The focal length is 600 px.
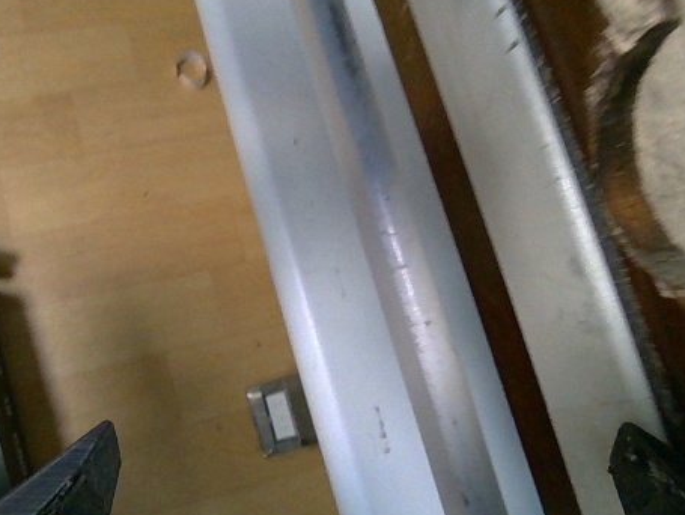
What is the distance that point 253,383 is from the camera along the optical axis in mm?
958

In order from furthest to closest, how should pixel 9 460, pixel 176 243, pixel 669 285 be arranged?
1. pixel 176 243
2. pixel 9 460
3. pixel 669 285

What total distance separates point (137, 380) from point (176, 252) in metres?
0.216

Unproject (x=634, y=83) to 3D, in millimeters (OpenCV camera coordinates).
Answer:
(46, -28, 100)

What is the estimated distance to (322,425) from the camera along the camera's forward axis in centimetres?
25.6

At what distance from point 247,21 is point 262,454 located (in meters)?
0.774

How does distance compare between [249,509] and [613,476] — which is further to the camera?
[249,509]

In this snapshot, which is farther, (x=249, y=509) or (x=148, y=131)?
(x=148, y=131)

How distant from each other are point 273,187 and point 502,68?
0.563 feet

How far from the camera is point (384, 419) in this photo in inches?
10.10

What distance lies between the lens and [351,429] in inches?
9.93

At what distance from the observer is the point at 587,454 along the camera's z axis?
0.110 meters

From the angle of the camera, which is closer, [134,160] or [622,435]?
[622,435]

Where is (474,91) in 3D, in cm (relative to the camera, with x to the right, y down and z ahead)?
(2.6, -3.3, 12.4)

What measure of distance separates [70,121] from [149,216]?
0.206 m

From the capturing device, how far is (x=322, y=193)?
279 mm

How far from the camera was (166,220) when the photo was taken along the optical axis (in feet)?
3.222

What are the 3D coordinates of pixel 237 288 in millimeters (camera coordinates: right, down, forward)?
(-176, 52, 987)

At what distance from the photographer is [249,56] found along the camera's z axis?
0.290 meters

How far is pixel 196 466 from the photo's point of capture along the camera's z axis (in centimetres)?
91.0

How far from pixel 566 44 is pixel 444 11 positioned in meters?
0.033

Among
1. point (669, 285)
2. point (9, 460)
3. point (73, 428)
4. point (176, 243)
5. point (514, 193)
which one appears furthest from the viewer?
point (176, 243)

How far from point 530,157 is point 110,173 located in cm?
96.8
